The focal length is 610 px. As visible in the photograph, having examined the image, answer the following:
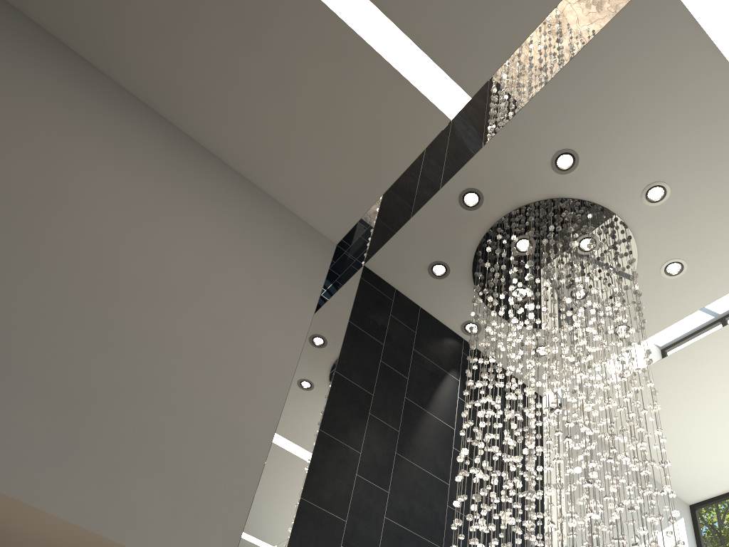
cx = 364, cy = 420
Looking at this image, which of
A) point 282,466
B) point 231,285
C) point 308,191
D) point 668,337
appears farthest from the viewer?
point 668,337

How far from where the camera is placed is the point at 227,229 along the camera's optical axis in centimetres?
453

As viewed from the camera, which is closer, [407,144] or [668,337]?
[407,144]

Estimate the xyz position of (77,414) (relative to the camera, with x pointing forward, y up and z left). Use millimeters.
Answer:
(3253, 36, 1522)

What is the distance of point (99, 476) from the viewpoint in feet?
10.5

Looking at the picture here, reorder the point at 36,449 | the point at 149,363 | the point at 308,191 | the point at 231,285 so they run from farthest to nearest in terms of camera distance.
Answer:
the point at 308,191, the point at 231,285, the point at 149,363, the point at 36,449

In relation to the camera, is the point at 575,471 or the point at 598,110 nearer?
the point at 575,471

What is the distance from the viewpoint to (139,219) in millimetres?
4068

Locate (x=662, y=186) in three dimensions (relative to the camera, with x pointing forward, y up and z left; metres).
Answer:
(4.40, 1.68, -2.14)

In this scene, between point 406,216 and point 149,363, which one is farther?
point 406,216

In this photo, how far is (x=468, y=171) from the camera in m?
4.56

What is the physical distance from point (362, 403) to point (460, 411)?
43.4 inches

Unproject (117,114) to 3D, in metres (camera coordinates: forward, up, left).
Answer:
(4.35, 2.17, 1.75)

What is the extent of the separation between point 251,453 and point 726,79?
3.76 metres

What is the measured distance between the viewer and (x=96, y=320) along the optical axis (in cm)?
356

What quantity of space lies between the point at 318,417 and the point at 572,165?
255cm

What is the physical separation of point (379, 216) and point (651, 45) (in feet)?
7.02

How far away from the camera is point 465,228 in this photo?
194 inches

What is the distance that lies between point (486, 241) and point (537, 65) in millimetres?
1332

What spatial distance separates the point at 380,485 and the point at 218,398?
51.2 inches

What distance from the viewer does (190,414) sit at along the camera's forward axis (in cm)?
367

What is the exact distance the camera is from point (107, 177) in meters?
4.05

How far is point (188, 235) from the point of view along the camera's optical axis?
14.0ft
